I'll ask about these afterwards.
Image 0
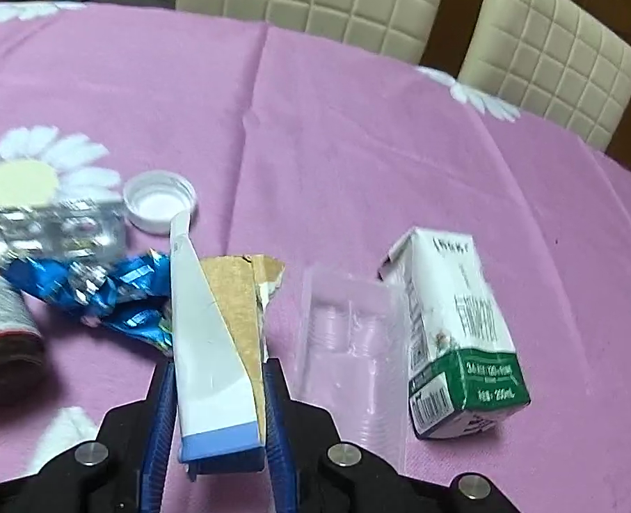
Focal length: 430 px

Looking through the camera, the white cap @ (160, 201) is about 22.7 centimetres away.
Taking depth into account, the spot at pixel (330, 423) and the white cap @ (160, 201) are 17.8 centimetres apart.
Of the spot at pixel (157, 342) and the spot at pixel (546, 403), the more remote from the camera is the spot at pixel (546, 403).
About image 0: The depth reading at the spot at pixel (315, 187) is 28.0 centimetres.
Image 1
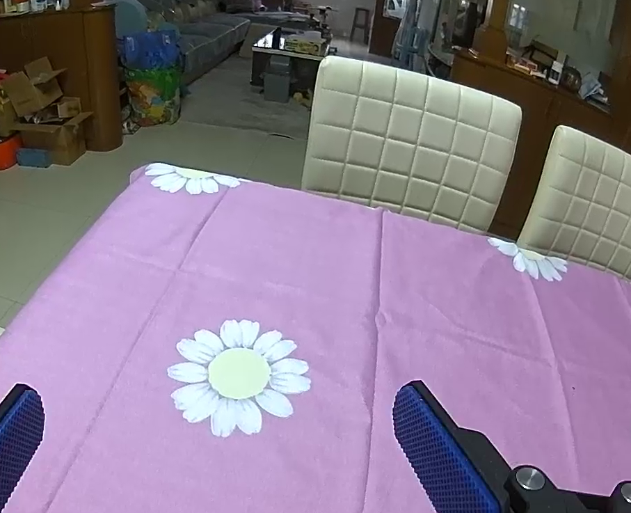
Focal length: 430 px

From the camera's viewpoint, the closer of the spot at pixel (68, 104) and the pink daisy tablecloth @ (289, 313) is the pink daisy tablecloth @ (289, 313).
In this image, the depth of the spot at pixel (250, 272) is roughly 51.9 centimetres.
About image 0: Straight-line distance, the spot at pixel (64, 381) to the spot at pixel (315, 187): 19.1 centimetres.
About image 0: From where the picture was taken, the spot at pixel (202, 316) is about 11.1 centimetres away.
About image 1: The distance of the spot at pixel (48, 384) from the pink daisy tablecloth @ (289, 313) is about 26.7 centimetres.
